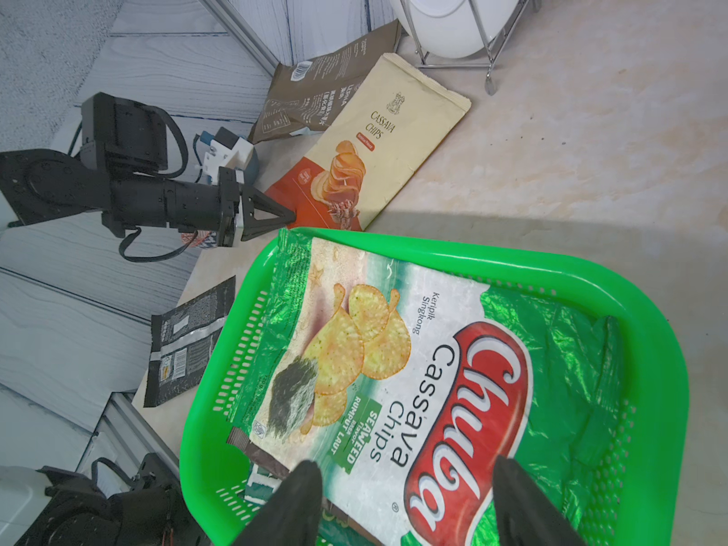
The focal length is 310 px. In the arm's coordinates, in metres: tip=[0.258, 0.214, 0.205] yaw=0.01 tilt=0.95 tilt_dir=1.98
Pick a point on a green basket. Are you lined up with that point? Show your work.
Green basket: pixel (630, 514)
Where the gripper would land if lowered straight down: (497, 445)
Offset right in the picture ≈ 0.063 m
Offset up in the picture ≈ -0.026 m
Picture right, in the arm's axes = (cos(yaw), sin(yaw)) = (cos(0.01), sin(0.01)) = (1.000, 0.010)
Picture up, in the arm's axes = (-sin(yaw), cos(yaw)) = (-0.010, 1.000)
Move = offset right · picture right + offset up · picture up = 0.063 · (1.000, 0.010) + (-0.026) · (-0.010, 1.000) = (0.063, -0.025) m
New position = tip + move = (0.258, 0.214) + (0.063, -0.025) = (0.321, 0.189) m
Distance to move = √(0.063² + (-0.025)²) = 0.068 m
Lined up (within 0.02 m)? 0.068 ≥ 0.02, so no
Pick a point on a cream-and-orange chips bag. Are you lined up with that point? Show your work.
Cream-and-orange chips bag: pixel (402, 112)
Where the gripper would land if lowered straight down: (497, 445)
Offset right in the picture ≈ -0.104 m
Offset up in the picture ≈ 0.383 m
Picture right, in the arm's axes = (cos(yaw), sin(yaw)) = (cos(0.01), sin(0.01)) = (1.000, 0.010)
Picture up, in the arm's axes = (-sin(yaw), cos(yaw)) = (-0.010, 1.000)
Move = offset right · picture right + offset up · picture up = -0.104 · (1.000, 0.010) + 0.383 · (-0.010, 1.000) = (-0.108, 0.382) m
New position = tip + move = (0.258, 0.214) + (-0.108, 0.382) = (0.150, 0.596) m
Distance to move = √((-0.108)² + 0.382²) = 0.397 m
Lined up (within 0.02 m)? 0.397 ≥ 0.02, so no
